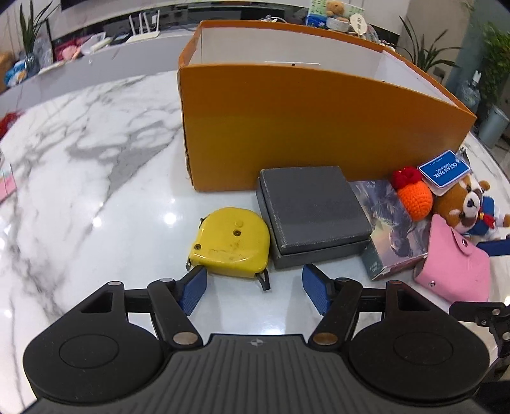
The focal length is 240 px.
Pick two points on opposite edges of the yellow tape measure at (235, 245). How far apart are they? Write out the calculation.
Actual size ≈ 4.9 cm
Edge pixels: (228, 275), (245, 209)
Apparent size = sqrt((245 - 228)^2 + (275 - 209)^2) = 68 px
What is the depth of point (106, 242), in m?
0.16
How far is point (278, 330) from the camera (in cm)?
14.7
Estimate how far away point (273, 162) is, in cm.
18.7
